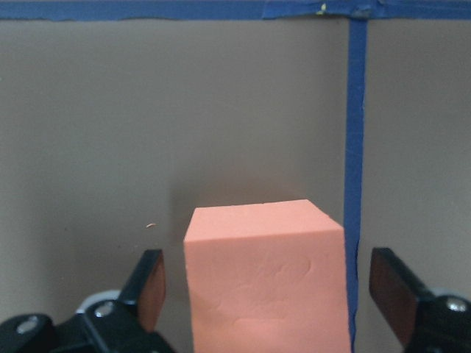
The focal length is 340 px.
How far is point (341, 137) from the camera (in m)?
0.187
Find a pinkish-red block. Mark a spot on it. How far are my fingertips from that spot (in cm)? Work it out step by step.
Where the fingertips would meet: at (266, 258), depth: about 15.9 cm
Pinkish-red block: at (266, 262), depth: about 12.9 cm
Forward = object depth - fingertip depth = 12.9 - 15.9 = -3.0 cm
Right of the fingertips: about -0.2 cm
Down from the fingertips: about -0.6 cm
Distance = sqrt(forward^2 + right^2 + down^2) = sqrt((-3.0)^2 + (-0.2)^2 + (-0.6)^2) = 3.1 cm
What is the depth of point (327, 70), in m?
0.182
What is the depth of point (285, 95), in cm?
18.3
